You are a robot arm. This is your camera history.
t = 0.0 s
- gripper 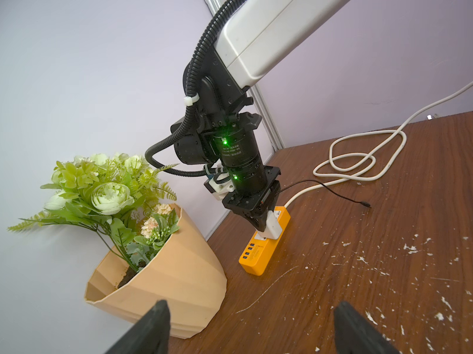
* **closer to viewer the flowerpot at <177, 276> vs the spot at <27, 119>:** the flowerpot at <177, 276>
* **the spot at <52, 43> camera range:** 16.8 inches
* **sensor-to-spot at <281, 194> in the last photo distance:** 21.6 inches
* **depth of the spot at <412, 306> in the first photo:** 8.7 inches
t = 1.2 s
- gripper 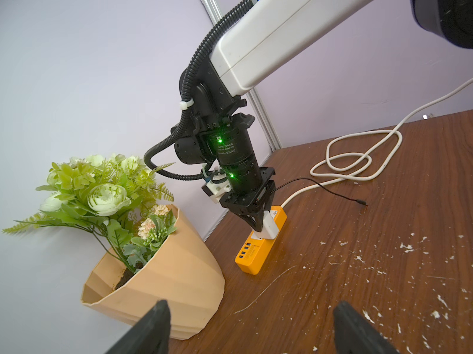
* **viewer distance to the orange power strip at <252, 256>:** 15.5 inches
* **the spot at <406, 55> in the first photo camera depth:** 17.2 inches
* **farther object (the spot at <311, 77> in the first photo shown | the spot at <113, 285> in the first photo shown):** the spot at <311, 77> in the first photo shown
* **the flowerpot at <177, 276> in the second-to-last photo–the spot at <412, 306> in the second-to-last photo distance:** 12.6 inches
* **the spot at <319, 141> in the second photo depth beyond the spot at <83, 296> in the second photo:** 13.4 inches
